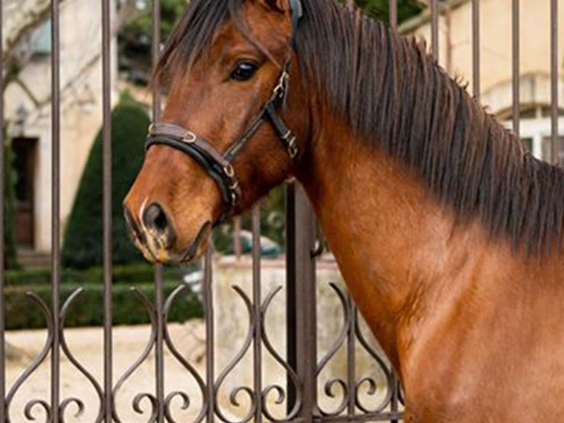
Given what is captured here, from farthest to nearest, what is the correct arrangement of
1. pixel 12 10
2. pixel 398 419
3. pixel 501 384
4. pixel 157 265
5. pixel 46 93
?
pixel 46 93, pixel 12 10, pixel 398 419, pixel 157 265, pixel 501 384

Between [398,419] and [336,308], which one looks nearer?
[398,419]

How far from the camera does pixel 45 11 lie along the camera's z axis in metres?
19.7

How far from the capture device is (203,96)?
483 centimetres

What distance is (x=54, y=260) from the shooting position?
6729mm

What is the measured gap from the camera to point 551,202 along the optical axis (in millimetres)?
5053

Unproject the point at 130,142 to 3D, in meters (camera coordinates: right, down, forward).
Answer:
(-2.41, -1.10, 35.87)

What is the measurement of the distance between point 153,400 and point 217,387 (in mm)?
246

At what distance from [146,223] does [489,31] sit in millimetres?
21977

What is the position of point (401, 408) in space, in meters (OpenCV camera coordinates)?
(0.52, 0.85, 9.77)

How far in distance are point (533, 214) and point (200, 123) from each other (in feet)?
2.61

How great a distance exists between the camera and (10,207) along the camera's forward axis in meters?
35.8

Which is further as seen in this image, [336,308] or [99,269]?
[99,269]

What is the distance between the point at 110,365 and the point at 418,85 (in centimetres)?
209

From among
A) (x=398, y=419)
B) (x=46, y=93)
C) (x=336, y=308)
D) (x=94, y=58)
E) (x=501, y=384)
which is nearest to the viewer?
(x=501, y=384)

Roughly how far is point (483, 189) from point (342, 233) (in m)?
0.34

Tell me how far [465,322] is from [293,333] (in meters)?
2.43

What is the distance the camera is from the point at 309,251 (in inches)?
283

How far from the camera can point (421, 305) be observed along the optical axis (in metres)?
4.99

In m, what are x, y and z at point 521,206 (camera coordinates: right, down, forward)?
(0.54, -0.01, 5.05)

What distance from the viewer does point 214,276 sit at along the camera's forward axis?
16718 millimetres

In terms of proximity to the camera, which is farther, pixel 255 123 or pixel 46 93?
pixel 46 93

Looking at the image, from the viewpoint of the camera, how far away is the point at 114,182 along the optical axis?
119ft
